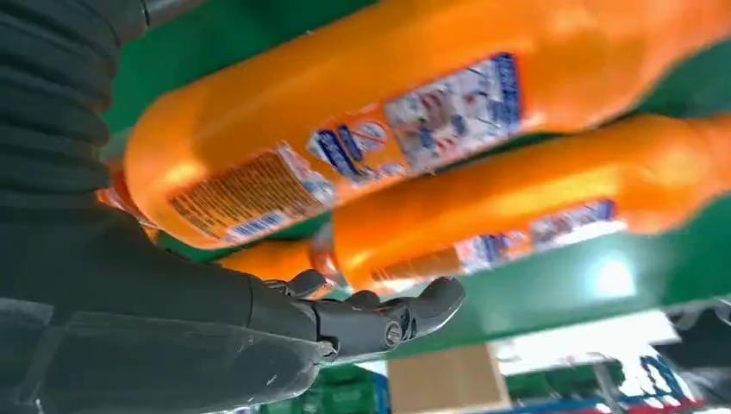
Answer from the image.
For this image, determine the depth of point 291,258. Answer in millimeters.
341mm
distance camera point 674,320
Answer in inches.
30in
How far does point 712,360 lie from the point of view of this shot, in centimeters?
76cm
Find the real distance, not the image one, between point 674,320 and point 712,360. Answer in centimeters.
12cm
